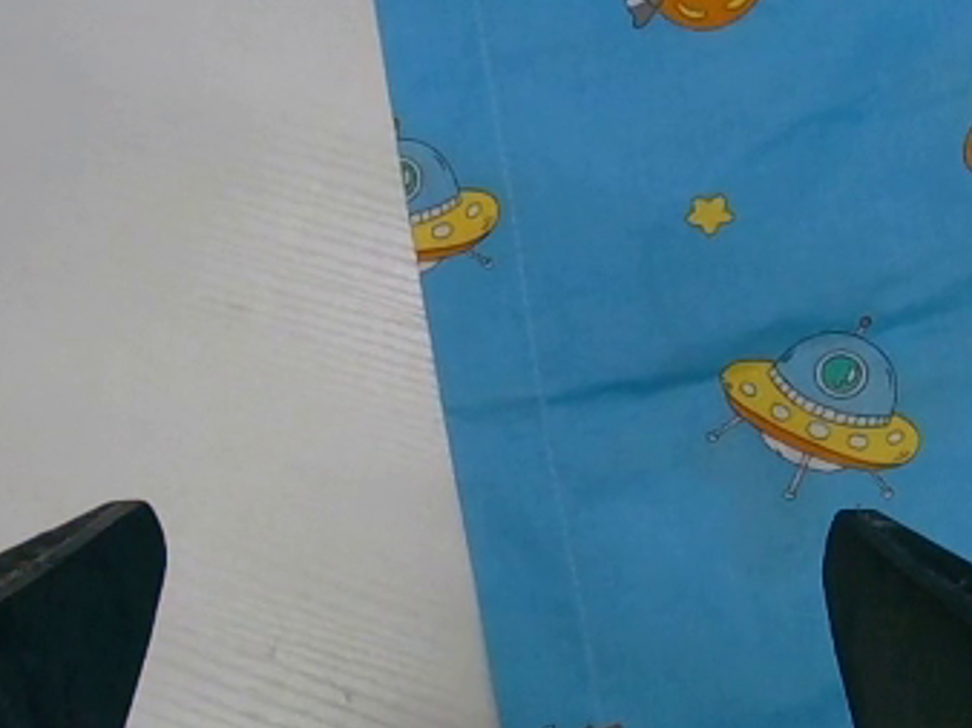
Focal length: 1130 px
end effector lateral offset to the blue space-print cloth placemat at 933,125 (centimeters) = right: 11.9
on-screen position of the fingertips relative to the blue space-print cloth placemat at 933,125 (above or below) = below
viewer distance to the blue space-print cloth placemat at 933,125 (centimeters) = 32.0
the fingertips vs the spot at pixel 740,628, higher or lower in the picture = higher
